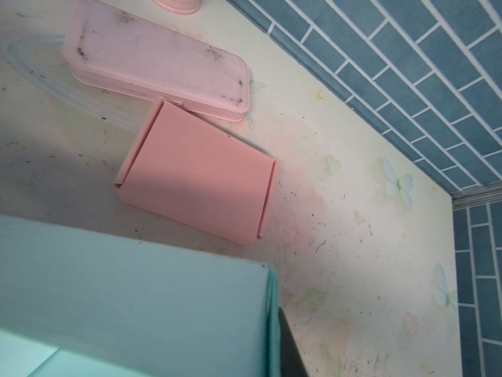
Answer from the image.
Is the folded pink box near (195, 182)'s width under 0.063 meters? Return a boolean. false
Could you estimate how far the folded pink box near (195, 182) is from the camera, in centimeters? Around 22.3 centimeters.
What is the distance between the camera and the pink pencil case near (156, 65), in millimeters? Approximately 250 millimeters.
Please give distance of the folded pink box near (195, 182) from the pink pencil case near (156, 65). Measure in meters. They're about 0.145 meters apart.
